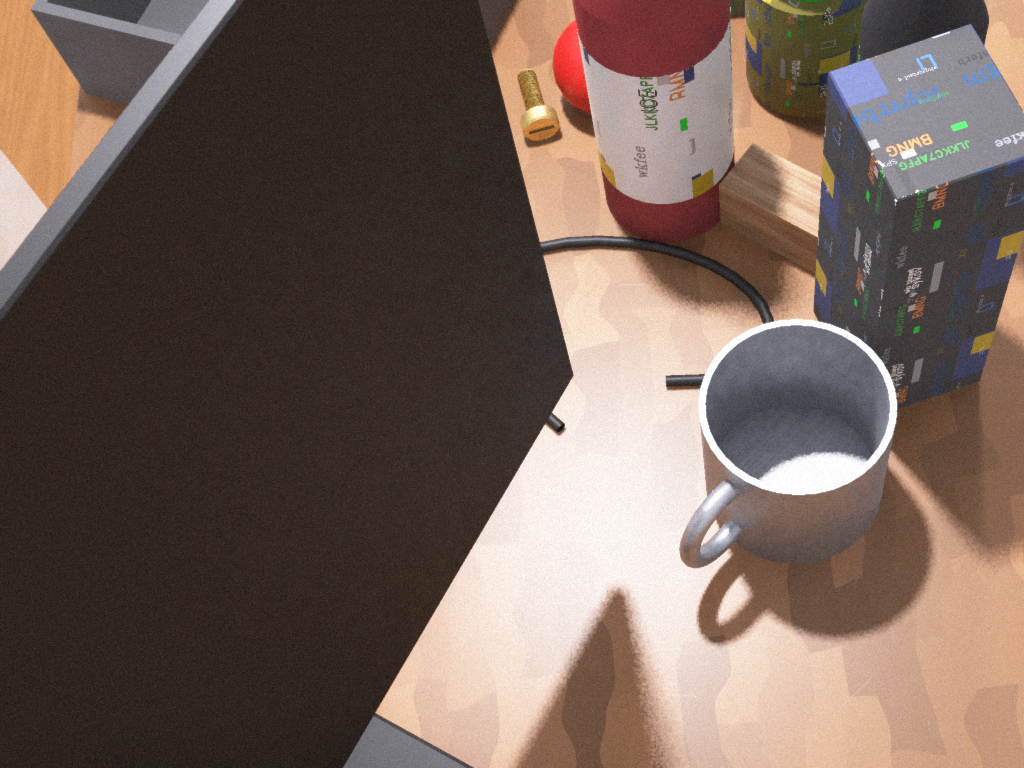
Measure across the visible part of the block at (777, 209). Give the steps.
Real size ~ 4.7 cm
Opposite edges: (760, 242), (800, 167)
Size in pixels = sqrt((800 - 760)**2 + (242 - 167)**2) = 85 px
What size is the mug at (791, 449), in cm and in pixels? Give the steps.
Real size ~ 12.5 cm
Opposite edges: (777, 561), (809, 320)
Size in pixels = sqrt((809 - 777)**2 + (561 - 320)**2) = 243 px
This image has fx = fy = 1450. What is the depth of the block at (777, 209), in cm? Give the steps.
Depth = focal length * real size / size in pixels = 1450 * 4.7 / 85 = 80.2 cm
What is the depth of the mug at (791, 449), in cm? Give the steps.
Depth = focal length * real size / size in pixels = 1450 * 12.5 / 243 = 74.6 cm
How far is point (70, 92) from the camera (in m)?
1.812
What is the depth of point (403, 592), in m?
0.567
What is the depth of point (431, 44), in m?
0.416
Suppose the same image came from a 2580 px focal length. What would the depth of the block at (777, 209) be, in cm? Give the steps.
Depth = focal length * real size / size in pixels = 2580 * 4.7 / 85 = 142.7 cm
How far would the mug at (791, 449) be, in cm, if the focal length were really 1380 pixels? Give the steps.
Depth = focal length * real size / size in pixels = 1380 * 12.5 / 243 = 71.0 cm
